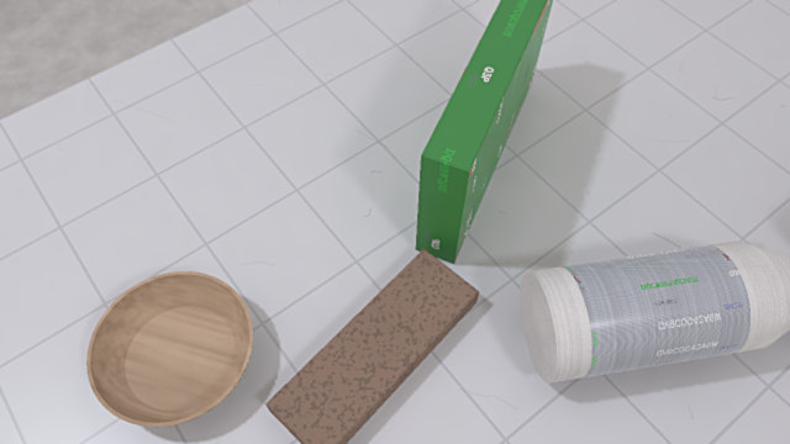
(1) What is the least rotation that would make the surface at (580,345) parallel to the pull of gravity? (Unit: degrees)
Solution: Approx. 44 deg.
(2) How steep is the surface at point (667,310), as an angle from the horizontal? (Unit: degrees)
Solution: Approx. 24 deg.
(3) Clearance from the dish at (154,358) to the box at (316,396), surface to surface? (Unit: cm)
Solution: Approx. 1.5 cm.
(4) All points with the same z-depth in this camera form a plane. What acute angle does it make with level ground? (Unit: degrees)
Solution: Approx. 32 deg.
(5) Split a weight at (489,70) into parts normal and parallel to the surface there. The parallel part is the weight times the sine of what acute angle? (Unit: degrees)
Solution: Approx. 0 deg.
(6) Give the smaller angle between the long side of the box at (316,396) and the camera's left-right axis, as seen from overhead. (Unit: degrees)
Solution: Approx. 48 deg.
